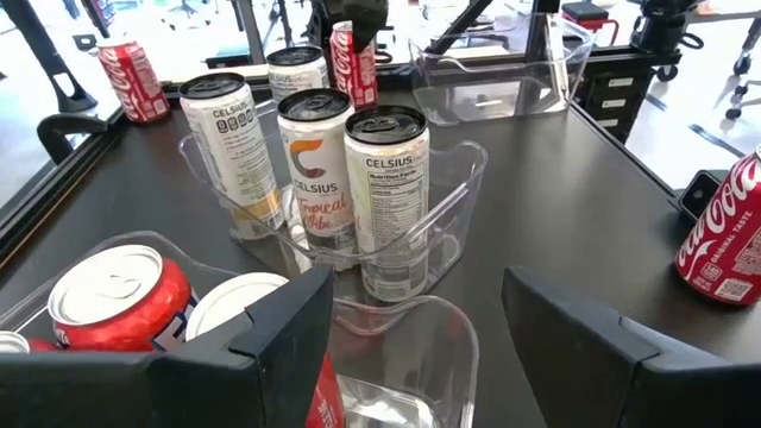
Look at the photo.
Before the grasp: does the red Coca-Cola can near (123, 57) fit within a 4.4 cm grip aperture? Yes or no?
no
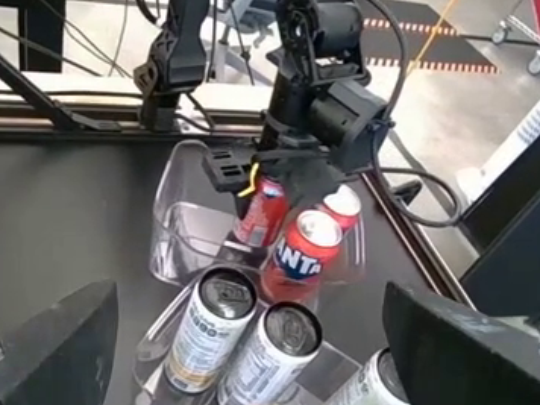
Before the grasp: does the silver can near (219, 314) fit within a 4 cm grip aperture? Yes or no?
no
